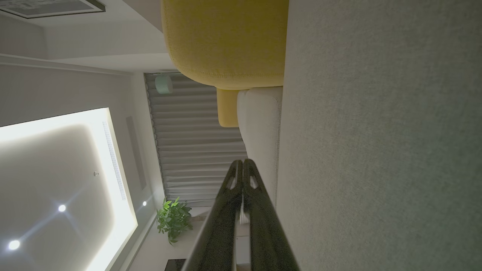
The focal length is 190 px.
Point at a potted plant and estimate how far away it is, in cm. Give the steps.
Pixel: (173, 215)
Opposite edges: (173, 202), (175, 242)
Span in the image = sqrt((175 - 173)^2 + (242 - 202)^2) = 40 px
Physical span: about 75.6 cm
Distance = focal length * physical span / span in the image = 190 * 75.6 / 40 = 359.1 cm
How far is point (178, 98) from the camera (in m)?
3.75
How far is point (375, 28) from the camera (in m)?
0.14
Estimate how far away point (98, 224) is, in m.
2.76
